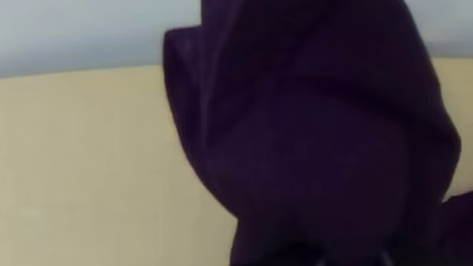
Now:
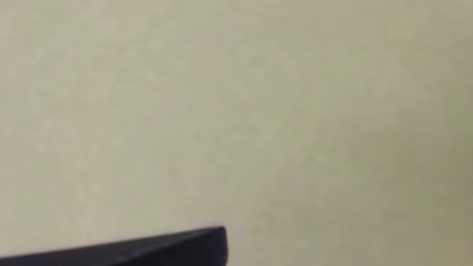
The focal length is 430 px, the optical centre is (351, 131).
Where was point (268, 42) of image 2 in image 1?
[62, 231]
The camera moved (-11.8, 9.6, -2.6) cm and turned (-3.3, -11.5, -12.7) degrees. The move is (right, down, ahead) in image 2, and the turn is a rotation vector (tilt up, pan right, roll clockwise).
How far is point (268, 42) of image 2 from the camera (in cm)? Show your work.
Same point in image 1: (62, 231)
Lens distortion: too large to triangulate
Estimated depth ≈ 37.0 cm
